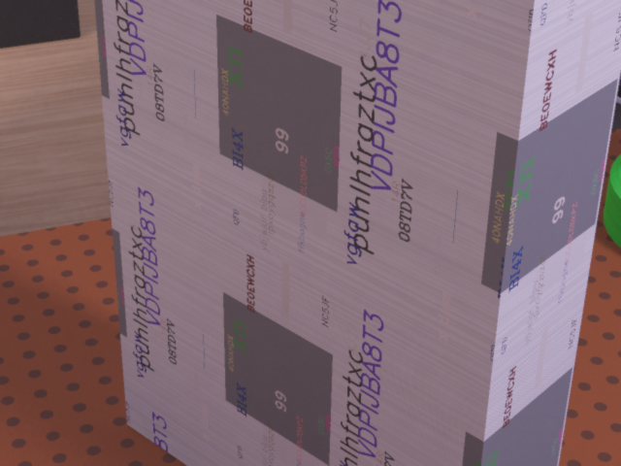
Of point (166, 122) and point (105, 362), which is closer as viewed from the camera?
point (166, 122)

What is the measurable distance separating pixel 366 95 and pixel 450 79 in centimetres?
3.6

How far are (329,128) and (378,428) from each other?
0.383 feet

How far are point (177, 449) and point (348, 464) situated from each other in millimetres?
111

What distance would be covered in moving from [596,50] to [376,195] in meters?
0.084

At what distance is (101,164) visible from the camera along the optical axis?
2210 millimetres

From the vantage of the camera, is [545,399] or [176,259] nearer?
[545,399]

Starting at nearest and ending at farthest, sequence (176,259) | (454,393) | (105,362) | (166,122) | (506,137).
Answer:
1. (506,137)
2. (454,393)
3. (166,122)
4. (176,259)
5. (105,362)

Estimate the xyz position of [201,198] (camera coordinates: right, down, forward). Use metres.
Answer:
(-0.041, -0.013, 0.513)

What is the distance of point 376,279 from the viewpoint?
1.520 feet

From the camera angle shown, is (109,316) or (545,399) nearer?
(545,399)

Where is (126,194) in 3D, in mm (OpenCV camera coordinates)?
(-73, -15, 546)

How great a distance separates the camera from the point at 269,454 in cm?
55.3

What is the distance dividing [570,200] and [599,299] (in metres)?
0.284

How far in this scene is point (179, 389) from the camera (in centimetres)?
58.0

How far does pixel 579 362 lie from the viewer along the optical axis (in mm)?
667

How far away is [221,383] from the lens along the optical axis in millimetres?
556

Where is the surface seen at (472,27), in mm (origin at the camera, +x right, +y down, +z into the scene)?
(46, -58, 390)

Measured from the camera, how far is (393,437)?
0.493 m

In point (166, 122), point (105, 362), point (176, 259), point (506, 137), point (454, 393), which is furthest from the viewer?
point (105, 362)

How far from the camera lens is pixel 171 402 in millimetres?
589

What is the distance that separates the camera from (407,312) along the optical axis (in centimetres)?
46.0
